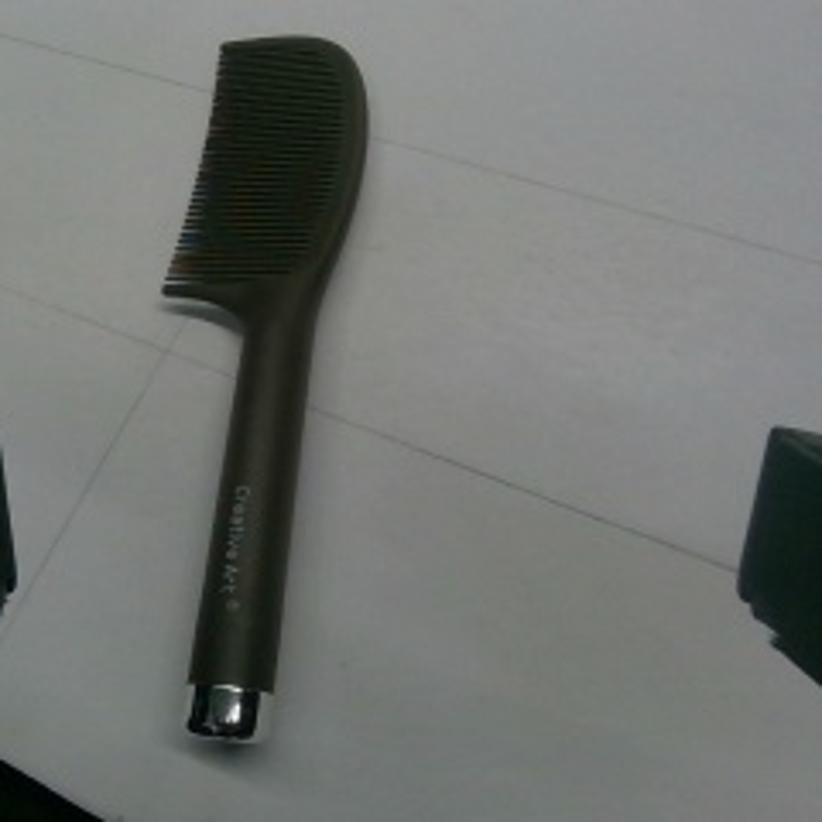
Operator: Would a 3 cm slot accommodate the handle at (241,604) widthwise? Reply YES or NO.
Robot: YES
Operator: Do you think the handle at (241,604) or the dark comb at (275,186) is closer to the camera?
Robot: the handle
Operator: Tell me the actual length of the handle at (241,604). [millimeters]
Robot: 100 mm
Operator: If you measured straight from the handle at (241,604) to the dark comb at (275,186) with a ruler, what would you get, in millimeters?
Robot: 127 mm
